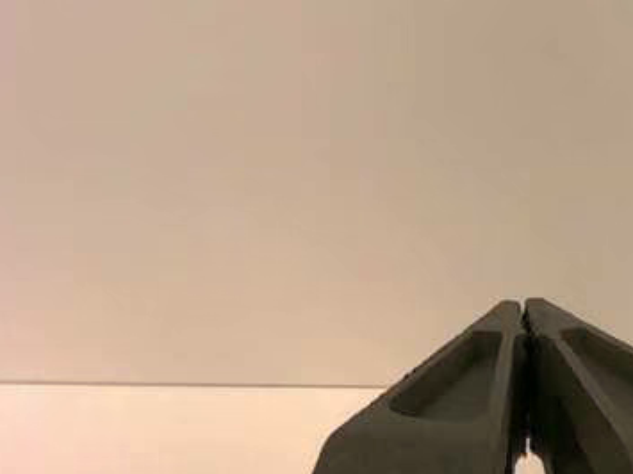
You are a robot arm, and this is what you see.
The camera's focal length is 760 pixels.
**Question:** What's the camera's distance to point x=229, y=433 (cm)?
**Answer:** around 68.5 centimetres

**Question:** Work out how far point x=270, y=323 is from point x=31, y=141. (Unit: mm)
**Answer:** around 245 millimetres

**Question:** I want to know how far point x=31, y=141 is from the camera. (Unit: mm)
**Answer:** around 673 millimetres

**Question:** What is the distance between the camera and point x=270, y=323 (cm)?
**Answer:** around 69.4 centimetres

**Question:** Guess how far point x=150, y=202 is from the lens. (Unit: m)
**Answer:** around 0.669 metres

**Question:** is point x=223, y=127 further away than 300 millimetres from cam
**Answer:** yes

